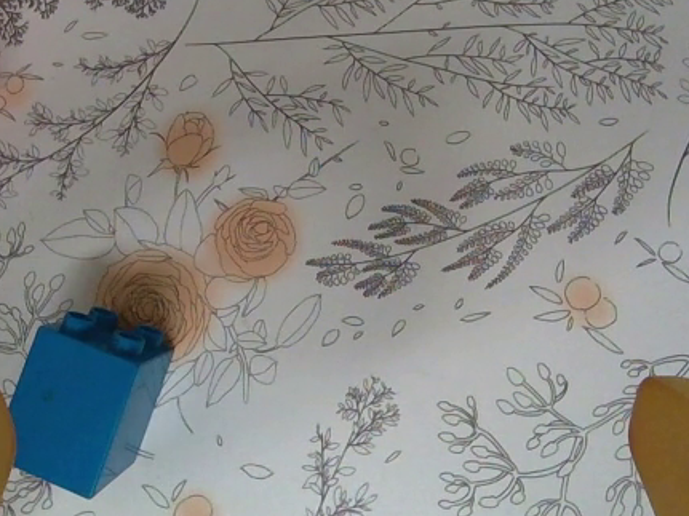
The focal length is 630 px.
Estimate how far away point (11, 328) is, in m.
0.208
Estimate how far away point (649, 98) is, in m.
0.196
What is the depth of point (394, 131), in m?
0.204
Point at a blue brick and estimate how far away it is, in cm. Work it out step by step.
Position in the image: (91, 401)
Edges: (53, 483), (115, 315)
Size in pixels = √((115 - 53)² + (483 - 315)²) = 179 px
Real size ≈ 5.0 cm
Distance from the camera = focal length × real size / size in pixels = 630 × 5.0 / 179 = 17.6 cm
